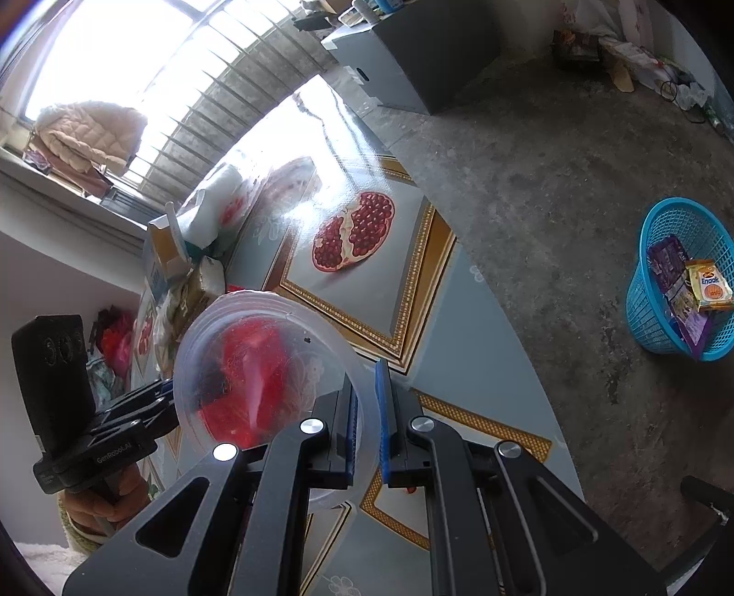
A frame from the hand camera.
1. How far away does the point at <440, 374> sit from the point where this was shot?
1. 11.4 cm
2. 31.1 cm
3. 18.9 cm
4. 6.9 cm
1.
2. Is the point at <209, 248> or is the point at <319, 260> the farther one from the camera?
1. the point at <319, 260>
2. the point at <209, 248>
2.
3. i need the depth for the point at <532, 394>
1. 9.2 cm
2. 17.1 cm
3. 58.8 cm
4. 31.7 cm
1.
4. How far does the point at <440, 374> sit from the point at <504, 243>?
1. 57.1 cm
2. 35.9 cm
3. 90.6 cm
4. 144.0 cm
1.
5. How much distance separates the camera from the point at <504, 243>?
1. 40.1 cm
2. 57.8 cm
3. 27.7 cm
2.
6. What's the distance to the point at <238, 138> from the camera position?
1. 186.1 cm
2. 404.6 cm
1.
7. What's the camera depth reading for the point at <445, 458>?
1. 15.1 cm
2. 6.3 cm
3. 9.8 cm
2.
